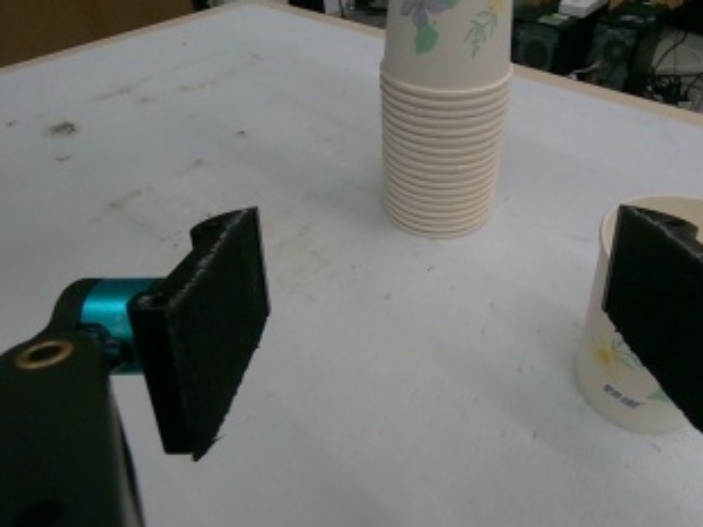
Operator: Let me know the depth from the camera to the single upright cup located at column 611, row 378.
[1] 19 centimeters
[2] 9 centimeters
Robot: 1
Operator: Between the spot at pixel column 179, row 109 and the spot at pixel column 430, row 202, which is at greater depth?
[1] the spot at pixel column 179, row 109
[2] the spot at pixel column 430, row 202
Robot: 1
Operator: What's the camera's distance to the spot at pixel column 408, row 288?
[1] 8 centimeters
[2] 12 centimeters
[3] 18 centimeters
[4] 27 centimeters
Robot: 4
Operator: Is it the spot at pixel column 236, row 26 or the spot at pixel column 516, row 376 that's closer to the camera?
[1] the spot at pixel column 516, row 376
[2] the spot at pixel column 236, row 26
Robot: 1
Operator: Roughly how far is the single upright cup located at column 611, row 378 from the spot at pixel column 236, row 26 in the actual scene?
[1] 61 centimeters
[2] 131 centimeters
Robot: 1
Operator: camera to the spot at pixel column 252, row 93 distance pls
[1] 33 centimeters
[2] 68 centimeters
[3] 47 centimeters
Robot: 3
